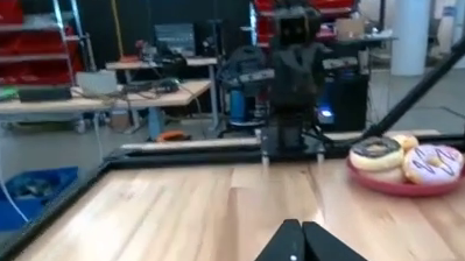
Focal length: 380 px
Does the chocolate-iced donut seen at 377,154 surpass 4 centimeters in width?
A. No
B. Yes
B

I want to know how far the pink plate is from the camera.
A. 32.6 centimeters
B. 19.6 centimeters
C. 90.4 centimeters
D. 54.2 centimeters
D

